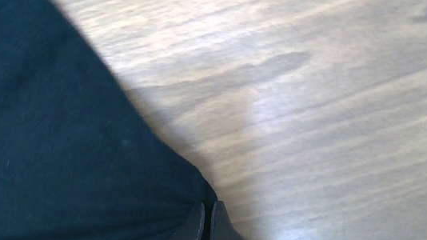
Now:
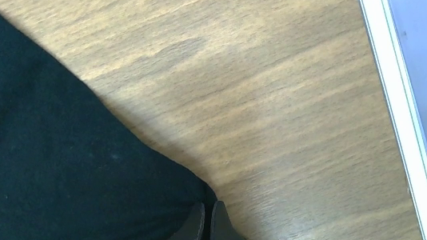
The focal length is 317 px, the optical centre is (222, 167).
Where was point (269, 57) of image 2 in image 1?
[370, 77]
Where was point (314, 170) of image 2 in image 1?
[398, 191]
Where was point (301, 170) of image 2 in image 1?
[386, 190]
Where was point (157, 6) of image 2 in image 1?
[269, 15]
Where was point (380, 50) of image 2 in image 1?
out of view
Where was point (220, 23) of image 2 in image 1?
[329, 40]
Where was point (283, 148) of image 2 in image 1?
[372, 167]
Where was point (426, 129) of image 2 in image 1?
out of view
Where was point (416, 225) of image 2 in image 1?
out of view
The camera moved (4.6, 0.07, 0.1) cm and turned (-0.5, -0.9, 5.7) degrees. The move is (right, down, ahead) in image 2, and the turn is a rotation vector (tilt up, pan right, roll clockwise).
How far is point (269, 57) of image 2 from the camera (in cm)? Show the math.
Match in image 1: (370, 77)
Lens distortion: small
With the camera's turn undone = (370, 77) rotated by (0.5, 0.9, -5.7) degrees = (367, 59)
Parallax in x = 367 - 269 = 98 px
Pixels from centre = 367 - 222 = 145 px
Depth = (focal length * move right - pixels from centre * move ahead) / parallax = (317 * 4.6 - 145 * 0.1) / 98 = (1458.2 - 14.5) / 98 = 1443.7 / 98 = 14.7 cm
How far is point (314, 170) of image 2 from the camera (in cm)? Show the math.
Match in image 1: (398, 191)
Lens distortion: small
With the camera's turn undone = (398, 191) rotated by (0.5, 0.9, -5.7) degrees = (406, 170)
Parallax in x = 406 - 314 = 92 px
Pixels from centre = 406 - 222 = 184 px
Depth = (focal length * move right - pixels from centre * move ahead) / parallax = (317 * 4.6 - 184 * 0.1) / 92 = (1458.2 - 18.4) / 92 = 1439.8 / 92 = 15.7 cm
